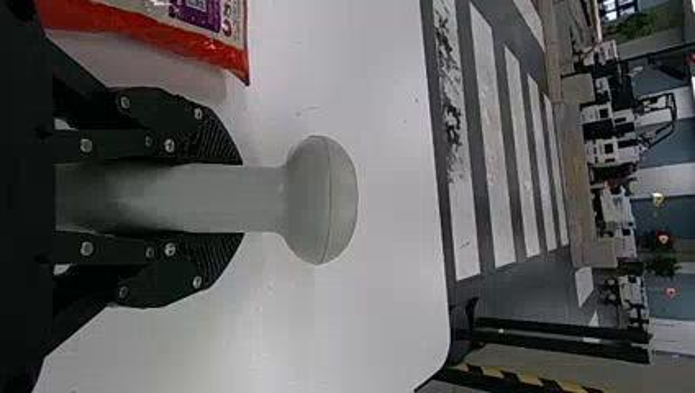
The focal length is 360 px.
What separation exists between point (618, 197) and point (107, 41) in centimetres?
923.1

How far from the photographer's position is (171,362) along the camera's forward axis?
0.640 feet

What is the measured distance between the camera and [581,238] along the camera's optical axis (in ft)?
18.190

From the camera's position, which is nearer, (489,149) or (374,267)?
(374,267)

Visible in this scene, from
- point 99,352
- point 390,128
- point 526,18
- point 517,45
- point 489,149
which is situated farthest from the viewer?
point 526,18

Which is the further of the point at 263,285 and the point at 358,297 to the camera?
the point at 358,297

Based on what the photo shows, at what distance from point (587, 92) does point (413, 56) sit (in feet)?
21.538

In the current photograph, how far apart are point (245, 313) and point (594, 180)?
9.754 meters

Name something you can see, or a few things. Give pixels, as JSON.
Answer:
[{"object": "scanner", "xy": [318, 202]}]

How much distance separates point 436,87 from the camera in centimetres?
230.5

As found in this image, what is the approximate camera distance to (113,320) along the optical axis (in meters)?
0.180

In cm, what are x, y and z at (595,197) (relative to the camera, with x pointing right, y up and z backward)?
(522.1, -5.1, -760.3)

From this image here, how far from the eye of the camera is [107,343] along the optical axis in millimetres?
174

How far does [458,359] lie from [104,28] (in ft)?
7.361

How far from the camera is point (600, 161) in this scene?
7717 mm

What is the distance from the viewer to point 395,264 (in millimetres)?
368

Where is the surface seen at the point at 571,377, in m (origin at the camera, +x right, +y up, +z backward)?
(1.118, -0.938, -1.809)

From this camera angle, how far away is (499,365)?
1982 mm
